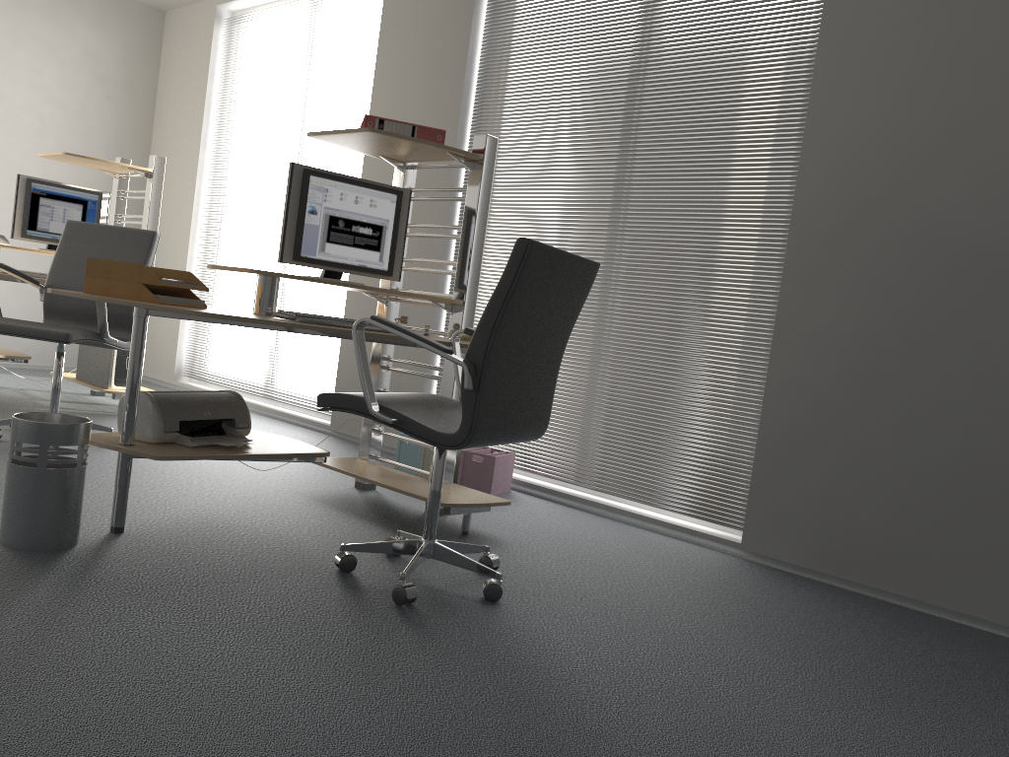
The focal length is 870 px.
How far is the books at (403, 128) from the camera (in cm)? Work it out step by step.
Opposite edges: (363, 119), (445, 137)
Real span ≈ 33.9 cm
Span in pixels = √((445 - 363)² + (137 - 119)²) = 84 px
Distance from the camera = focal length · real span / span in pixels = 870 · 33.9 / 84 = 351.1 cm
